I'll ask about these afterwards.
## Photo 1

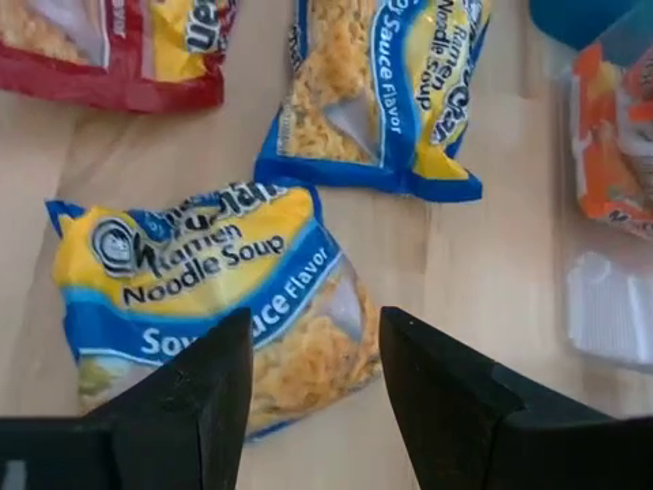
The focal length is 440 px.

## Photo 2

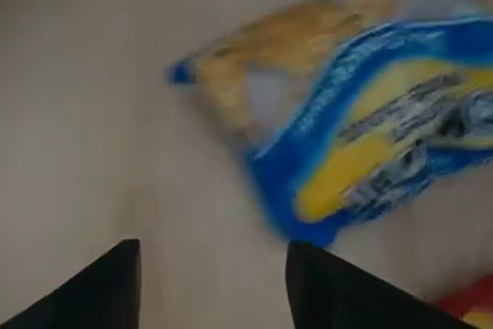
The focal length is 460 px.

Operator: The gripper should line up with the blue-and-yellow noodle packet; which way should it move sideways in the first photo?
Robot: left
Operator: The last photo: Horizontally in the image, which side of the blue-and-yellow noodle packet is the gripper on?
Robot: left
